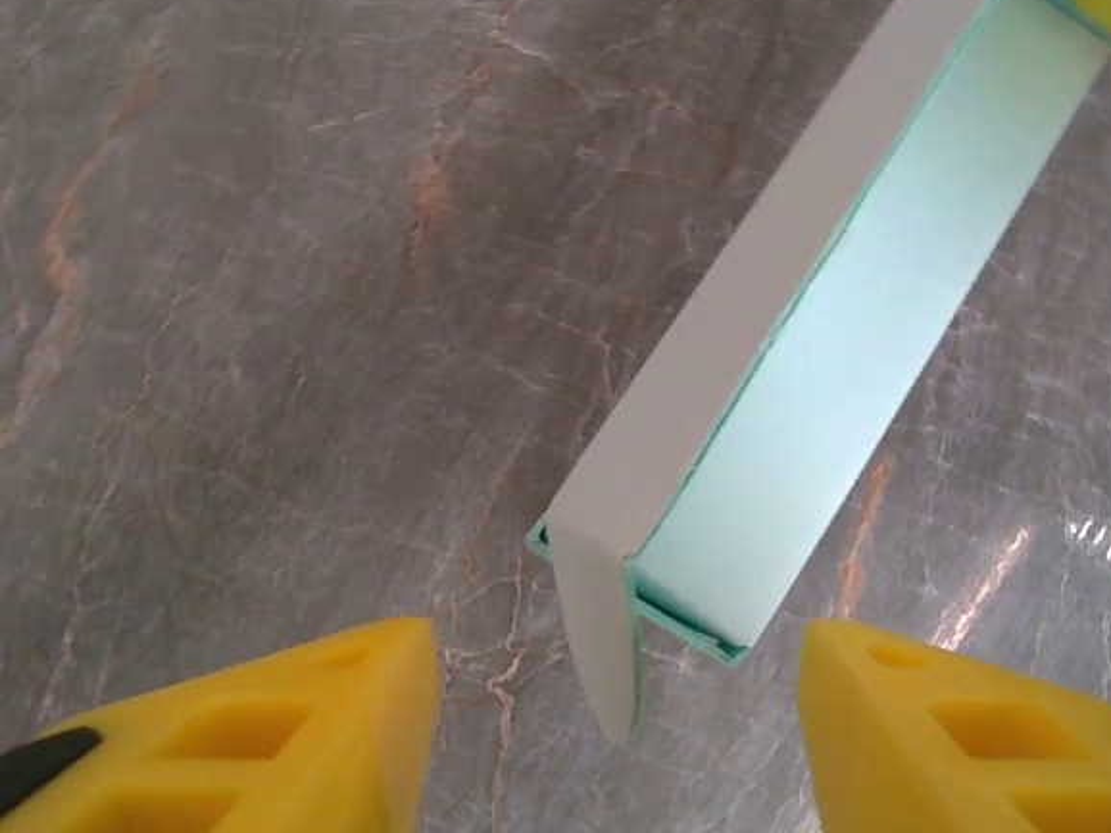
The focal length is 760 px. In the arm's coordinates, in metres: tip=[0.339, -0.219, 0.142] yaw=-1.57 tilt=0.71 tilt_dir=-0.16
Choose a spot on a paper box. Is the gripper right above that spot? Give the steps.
Paper box: at (698, 501)
Spot straight below the gripper: (563, 603)
Gap right in the image: about 0.018 m
Gap up in the image: about 0.021 m
Image right, in the arm's axes = (cos(yaw), sin(yaw)) = (cos(-1.57), sin(-1.57)) = (0.001, -1.000)
Image up, in the arm's axes = (-sin(yaw), cos(yaw)) = (1.000, 0.001)
Move = gap right * image right + gap up * image up = 0.018 * (0.001, -1.000) + 0.021 * (1.000, 0.001) = (0.021, -0.018) m
Target = tip + move = (0.339, -0.219) + (0.021, -0.018) = (0.360, -0.237) m
Length of the move = sqrt(0.021^2 + (-0.018)^2) = 0.028 m
Lined up (within 0.02 m)? 0.028 >= 0.02, so no
